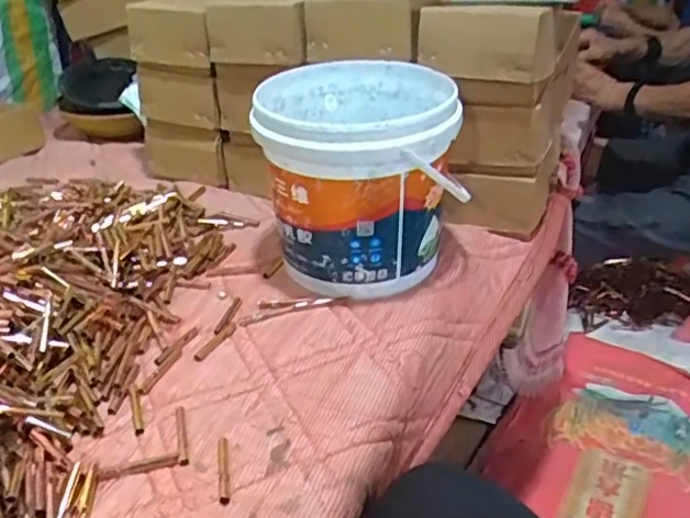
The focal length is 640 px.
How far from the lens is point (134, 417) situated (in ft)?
1.76

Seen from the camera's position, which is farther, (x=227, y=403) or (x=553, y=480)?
(x=553, y=480)

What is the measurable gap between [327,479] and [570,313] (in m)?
1.09

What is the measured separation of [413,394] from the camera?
585 mm

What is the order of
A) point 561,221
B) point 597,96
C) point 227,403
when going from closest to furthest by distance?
point 227,403 → point 561,221 → point 597,96

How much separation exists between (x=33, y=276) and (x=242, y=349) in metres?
0.22

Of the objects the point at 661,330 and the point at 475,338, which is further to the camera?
the point at 661,330

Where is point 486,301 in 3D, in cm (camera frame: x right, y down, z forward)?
(16.1, 4.8, 73.5)

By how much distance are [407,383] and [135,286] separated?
1.026ft

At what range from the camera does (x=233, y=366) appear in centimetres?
59.2

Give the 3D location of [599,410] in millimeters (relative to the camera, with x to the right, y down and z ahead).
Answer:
(471, 282, 1194)

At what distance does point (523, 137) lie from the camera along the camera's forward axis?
28.38 inches

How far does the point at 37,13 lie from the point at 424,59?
30.48 inches

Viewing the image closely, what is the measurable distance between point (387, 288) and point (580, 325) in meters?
0.90

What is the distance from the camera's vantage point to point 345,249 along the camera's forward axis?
0.64 metres

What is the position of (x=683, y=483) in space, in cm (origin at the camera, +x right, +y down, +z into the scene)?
(55.1, 36.5, 104.7)

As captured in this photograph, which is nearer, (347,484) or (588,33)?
(347,484)

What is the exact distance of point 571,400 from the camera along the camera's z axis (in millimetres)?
1209

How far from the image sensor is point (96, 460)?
498 mm

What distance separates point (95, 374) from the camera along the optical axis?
1.880ft

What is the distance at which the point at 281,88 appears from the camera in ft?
2.23

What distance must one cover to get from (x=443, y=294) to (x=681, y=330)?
3.217ft

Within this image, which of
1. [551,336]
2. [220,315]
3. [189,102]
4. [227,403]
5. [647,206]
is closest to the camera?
[227,403]
